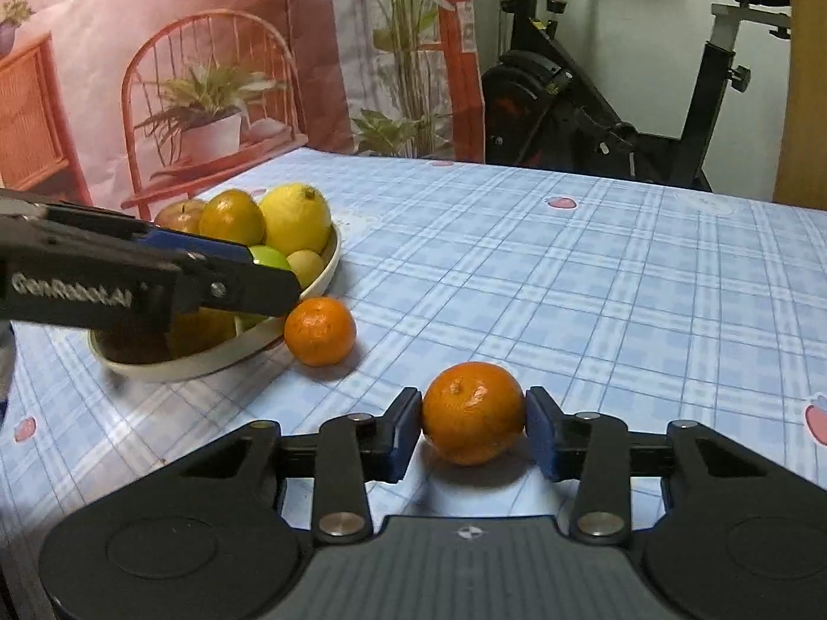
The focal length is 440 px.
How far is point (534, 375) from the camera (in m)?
0.197
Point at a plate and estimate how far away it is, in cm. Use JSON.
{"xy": [251, 341], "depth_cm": 20.3}
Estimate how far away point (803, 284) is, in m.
0.229
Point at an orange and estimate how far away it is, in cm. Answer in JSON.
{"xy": [475, 405], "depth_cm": 13.0}
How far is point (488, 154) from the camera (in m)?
1.341
